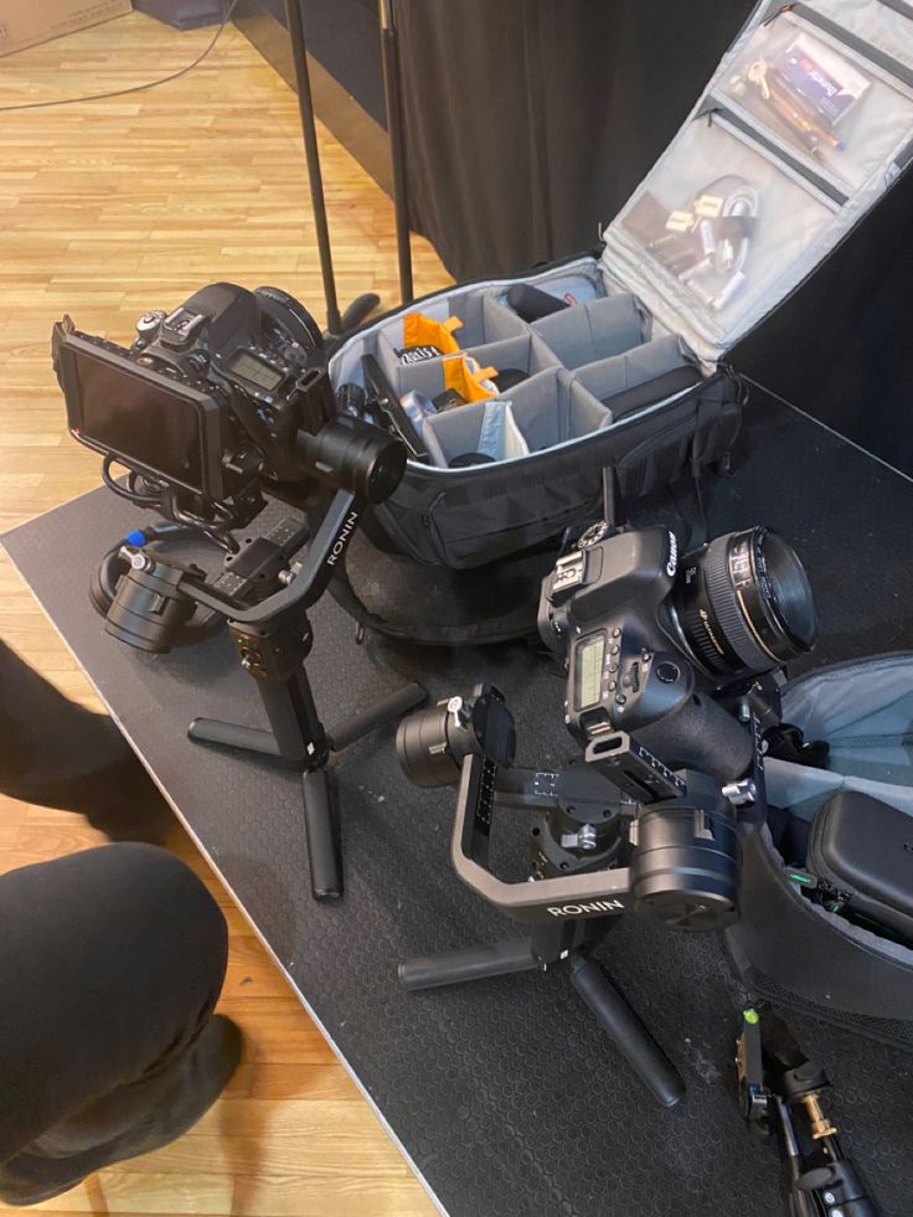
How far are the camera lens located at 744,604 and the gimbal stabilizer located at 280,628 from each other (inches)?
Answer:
11.3in.
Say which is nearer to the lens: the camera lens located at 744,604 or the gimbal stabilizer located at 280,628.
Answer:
The camera lens.
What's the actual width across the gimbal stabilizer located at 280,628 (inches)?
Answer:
8.0in.
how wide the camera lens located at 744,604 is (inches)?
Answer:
2.9in.
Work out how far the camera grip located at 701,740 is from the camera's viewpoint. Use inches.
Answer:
26.0in.
